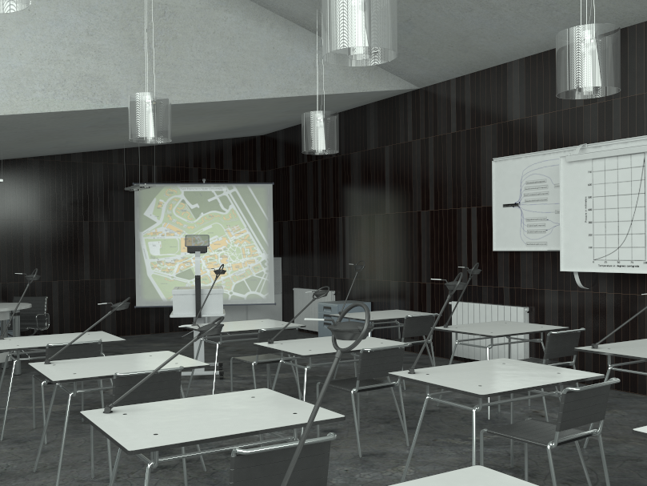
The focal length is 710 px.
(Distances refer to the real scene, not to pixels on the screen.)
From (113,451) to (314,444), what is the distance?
8.80 feet

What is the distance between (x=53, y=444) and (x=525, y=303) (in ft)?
15.6

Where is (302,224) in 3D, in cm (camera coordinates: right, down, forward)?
(-33, -28, 1102)

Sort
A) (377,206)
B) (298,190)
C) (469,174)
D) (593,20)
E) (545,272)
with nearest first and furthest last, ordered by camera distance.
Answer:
1. (593,20)
2. (545,272)
3. (469,174)
4. (377,206)
5. (298,190)

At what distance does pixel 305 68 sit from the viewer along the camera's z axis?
7868mm

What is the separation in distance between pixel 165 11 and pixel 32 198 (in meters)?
4.31

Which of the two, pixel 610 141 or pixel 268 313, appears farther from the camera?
pixel 268 313

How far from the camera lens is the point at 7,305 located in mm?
7583

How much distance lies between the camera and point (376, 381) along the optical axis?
4.88 metres

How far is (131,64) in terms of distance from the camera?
679 centimetres

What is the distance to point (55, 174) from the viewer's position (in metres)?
10.2

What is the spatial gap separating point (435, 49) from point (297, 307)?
482 cm

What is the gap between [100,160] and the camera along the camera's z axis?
10.6m

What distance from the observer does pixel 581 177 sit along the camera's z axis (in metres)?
6.54

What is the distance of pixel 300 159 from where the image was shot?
11083 millimetres

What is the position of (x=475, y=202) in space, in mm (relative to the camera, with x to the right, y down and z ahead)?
(1685, -452, 7952)

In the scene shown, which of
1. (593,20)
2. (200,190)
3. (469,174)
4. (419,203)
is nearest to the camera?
(593,20)

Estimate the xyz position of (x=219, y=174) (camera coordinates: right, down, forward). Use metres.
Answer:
(-1.71, -1.13, 11.64)

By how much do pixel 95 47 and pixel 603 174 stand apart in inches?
188

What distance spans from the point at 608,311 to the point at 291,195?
5830mm

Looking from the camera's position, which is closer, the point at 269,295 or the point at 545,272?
the point at 545,272

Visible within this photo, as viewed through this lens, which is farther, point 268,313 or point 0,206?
point 268,313

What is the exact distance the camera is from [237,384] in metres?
6.88
